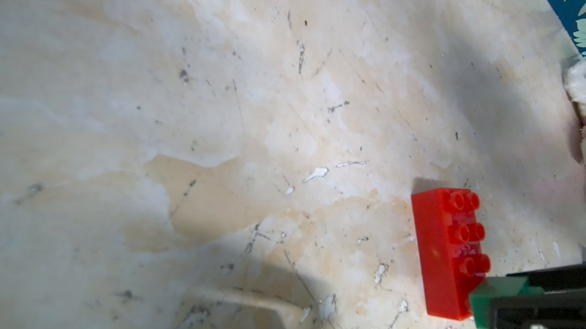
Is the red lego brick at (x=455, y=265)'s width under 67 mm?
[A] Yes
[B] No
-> A
